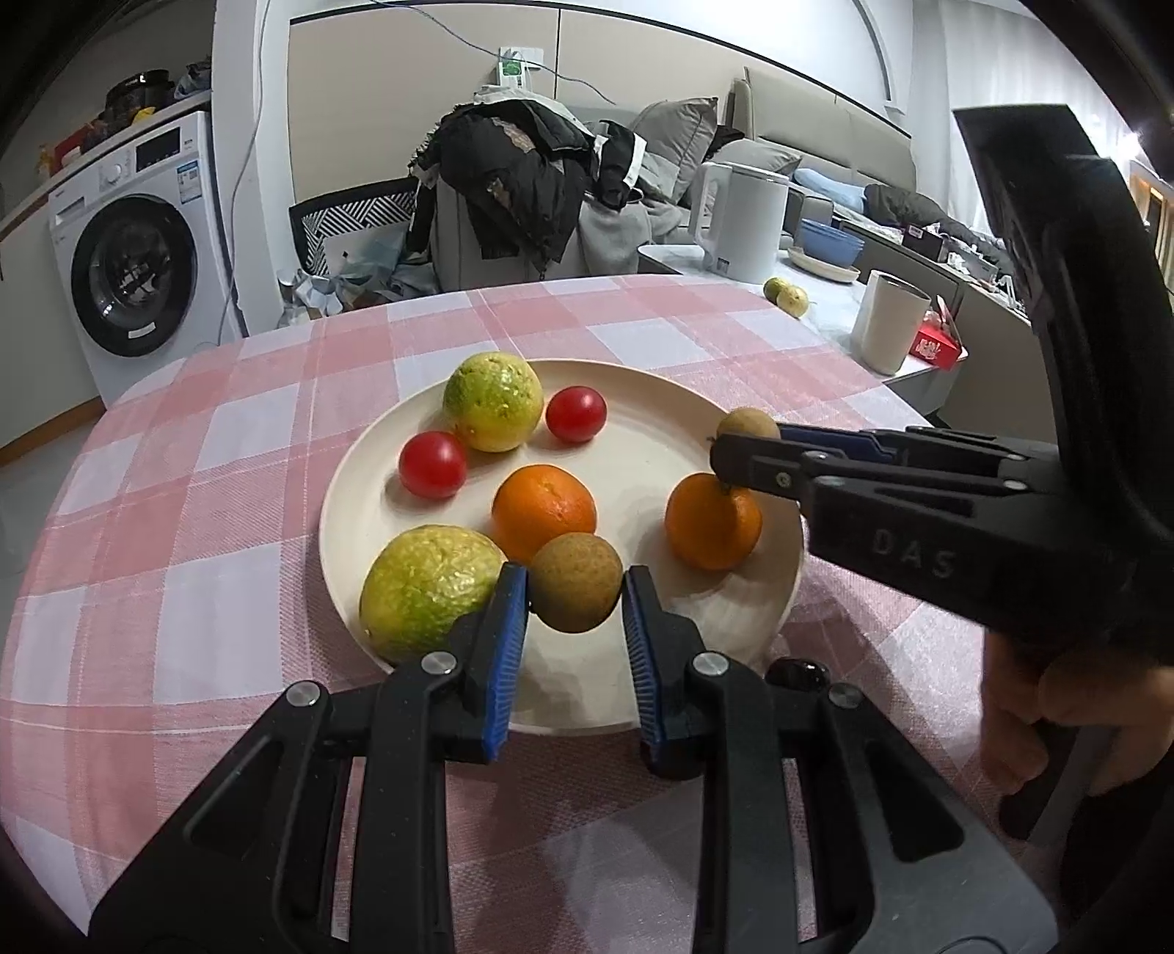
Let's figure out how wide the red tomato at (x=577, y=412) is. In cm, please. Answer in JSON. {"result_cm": 4}
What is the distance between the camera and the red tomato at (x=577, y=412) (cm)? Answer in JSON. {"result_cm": 26}
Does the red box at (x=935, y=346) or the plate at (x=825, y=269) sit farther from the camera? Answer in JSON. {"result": "plate"}
